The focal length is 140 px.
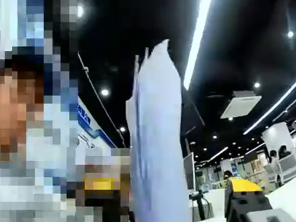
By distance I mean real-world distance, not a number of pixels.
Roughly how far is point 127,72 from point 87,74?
0.810 meters

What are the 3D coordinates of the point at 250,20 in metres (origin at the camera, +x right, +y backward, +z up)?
(1.571, -1.495, 1.537)

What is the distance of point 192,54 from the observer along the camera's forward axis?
1.880 m

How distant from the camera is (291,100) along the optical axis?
10.198ft

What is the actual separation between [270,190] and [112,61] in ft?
16.226

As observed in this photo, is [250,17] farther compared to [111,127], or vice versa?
[111,127]

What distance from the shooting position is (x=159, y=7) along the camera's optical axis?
1574mm

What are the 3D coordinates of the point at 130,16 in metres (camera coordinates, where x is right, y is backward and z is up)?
(-0.304, -1.686, 1.336)

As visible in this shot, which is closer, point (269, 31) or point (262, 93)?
point (269, 31)

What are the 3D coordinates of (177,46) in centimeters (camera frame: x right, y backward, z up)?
(45.5, -211.9, 106.2)

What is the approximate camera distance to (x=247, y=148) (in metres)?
4.254

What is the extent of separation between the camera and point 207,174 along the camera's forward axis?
14.588 feet

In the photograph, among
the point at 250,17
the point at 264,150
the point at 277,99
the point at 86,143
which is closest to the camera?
the point at 250,17

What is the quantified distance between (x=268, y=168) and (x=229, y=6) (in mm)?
3584

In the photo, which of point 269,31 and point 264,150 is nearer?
point 269,31

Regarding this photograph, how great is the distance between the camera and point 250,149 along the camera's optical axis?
419.0 centimetres

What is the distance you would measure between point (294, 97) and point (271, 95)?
1528 mm

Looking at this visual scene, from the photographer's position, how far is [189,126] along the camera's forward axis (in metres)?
0.854

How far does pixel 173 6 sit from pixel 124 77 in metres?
1.573

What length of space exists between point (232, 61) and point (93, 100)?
3.053 metres

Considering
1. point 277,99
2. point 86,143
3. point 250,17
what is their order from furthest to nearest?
1. point 277,99
2. point 86,143
3. point 250,17

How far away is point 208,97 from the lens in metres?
3.148

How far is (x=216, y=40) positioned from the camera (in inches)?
76.36
